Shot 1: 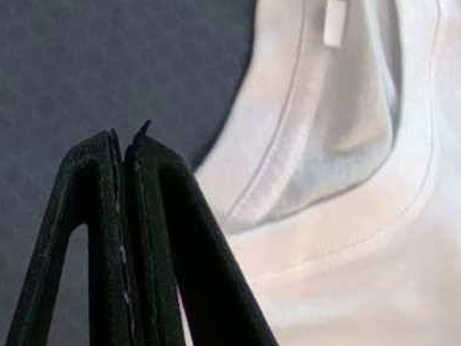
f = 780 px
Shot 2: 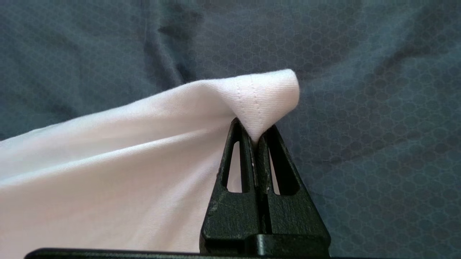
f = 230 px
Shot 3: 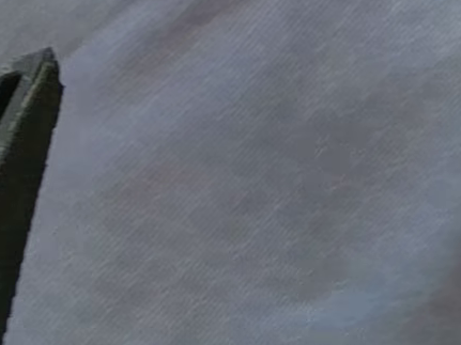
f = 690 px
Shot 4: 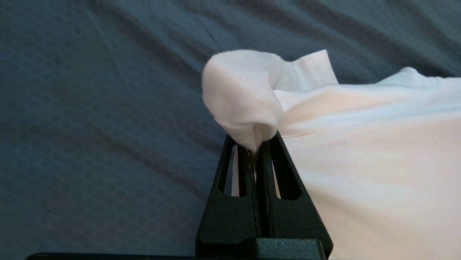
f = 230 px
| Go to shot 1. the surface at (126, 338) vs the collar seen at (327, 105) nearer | surface at (126, 338) |
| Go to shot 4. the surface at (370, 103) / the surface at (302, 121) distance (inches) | 2.3 |
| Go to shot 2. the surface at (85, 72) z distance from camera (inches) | 7.8 |
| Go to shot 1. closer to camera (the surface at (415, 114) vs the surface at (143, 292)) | surface at (143, 292) |
